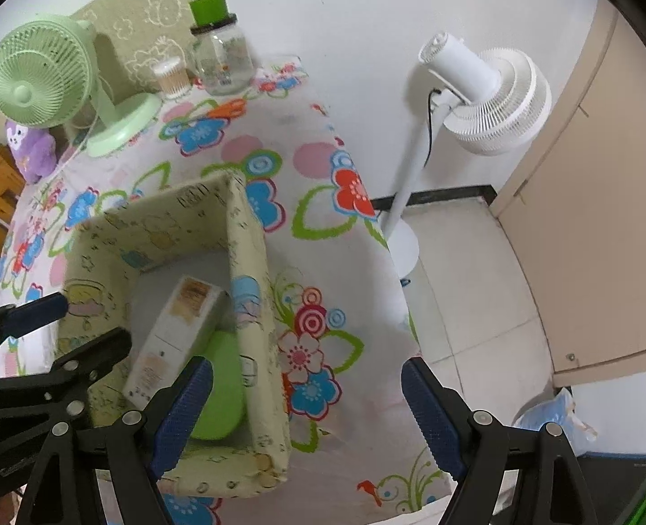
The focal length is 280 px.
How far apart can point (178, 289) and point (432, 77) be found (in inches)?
29.38

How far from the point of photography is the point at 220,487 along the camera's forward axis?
95mm

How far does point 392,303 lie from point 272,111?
0.31 m

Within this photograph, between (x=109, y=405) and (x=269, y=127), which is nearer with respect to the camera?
(x=109, y=405)

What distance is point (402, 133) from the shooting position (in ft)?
2.45

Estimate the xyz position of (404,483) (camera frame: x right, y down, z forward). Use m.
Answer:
(0.072, 0.180, 0.168)

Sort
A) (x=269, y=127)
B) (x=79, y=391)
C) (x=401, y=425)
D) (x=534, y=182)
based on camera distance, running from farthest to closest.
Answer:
(x=534, y=182), (x=269, y=127), (x=401, y=425), (x=79, y=391)

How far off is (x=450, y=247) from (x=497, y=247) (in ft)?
0.86

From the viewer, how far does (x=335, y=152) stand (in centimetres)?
31.3

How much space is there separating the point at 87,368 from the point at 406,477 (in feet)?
0.78

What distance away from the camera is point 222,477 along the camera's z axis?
0.338 ft

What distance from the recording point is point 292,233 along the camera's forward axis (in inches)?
10.43

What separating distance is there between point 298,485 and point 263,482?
107 millimetres

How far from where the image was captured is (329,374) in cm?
21.0

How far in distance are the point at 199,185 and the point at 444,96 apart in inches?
21.00

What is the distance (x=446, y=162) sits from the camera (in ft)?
3.06

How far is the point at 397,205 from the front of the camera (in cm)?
81.1

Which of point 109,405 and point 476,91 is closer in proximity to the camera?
point 109,405

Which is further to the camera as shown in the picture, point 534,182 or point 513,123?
point 534,182

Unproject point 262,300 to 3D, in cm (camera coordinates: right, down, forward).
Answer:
(-3.4, 2.1, 15.4)

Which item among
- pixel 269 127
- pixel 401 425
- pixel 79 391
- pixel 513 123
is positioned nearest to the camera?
pixel 79 391

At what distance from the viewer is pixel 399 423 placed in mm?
192

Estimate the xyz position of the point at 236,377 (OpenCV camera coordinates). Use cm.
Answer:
(-6.5, 8.6, 18.9)
